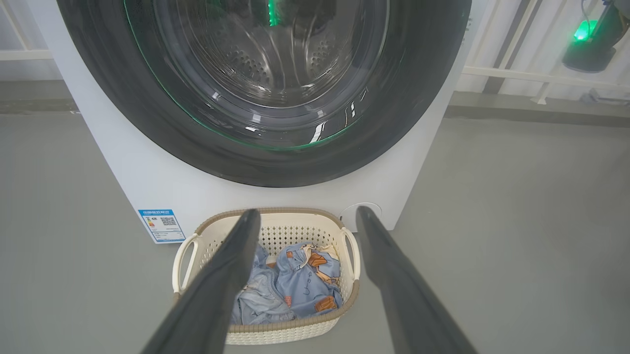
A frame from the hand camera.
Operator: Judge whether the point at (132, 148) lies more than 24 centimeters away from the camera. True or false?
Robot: true
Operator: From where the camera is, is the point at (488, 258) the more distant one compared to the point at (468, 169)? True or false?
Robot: false
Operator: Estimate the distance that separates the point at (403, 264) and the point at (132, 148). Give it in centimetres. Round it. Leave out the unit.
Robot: 45
